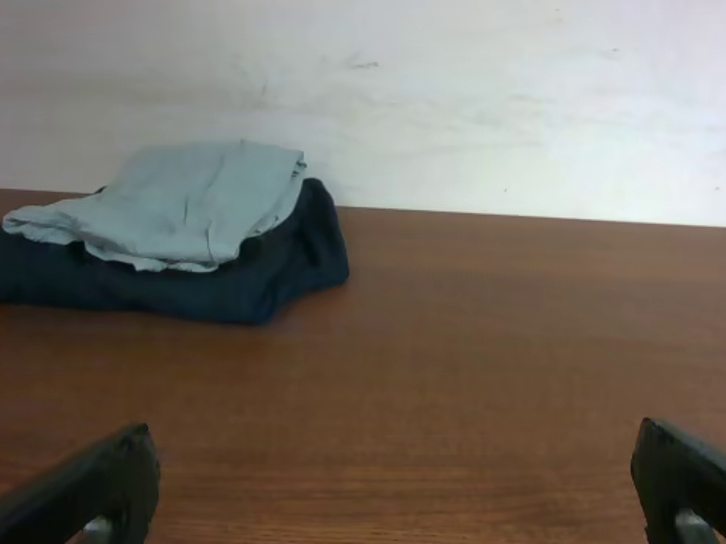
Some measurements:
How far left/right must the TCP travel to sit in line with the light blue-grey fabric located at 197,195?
7.0 in to the left
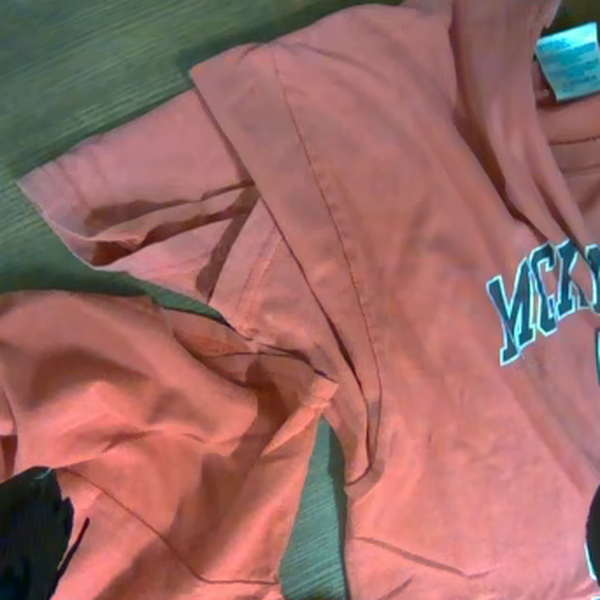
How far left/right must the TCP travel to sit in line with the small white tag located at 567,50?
4.9 in to the right
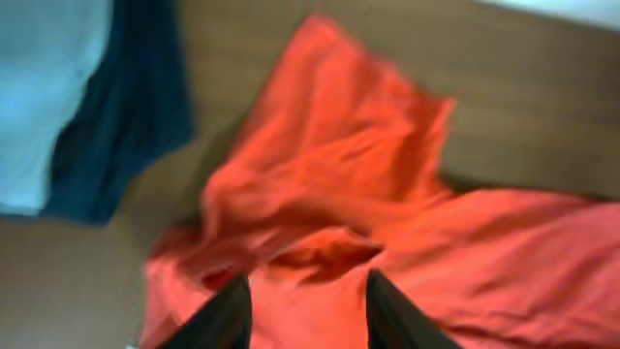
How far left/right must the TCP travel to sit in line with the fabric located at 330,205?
0.7 in to the right
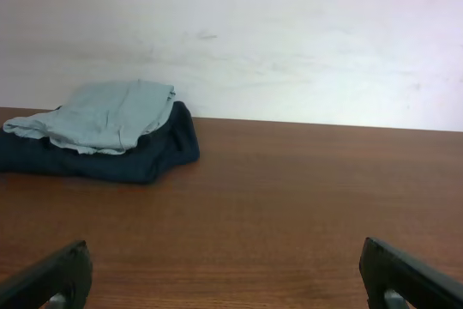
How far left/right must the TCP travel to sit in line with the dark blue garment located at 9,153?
12.3 in to the left
